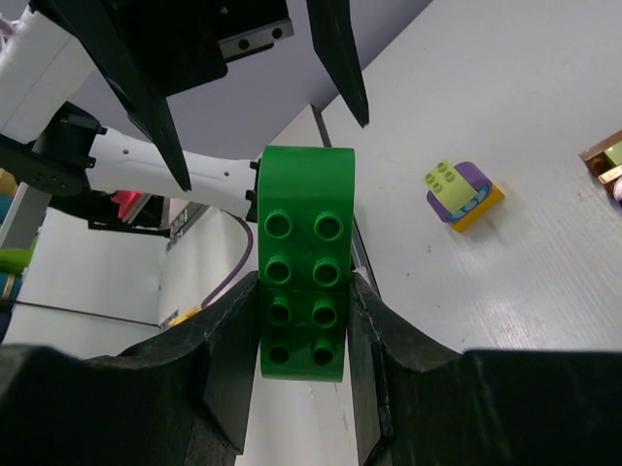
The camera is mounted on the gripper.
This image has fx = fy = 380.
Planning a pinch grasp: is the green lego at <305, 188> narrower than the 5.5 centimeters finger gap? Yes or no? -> yes
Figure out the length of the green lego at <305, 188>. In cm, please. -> 8.2 centimeters
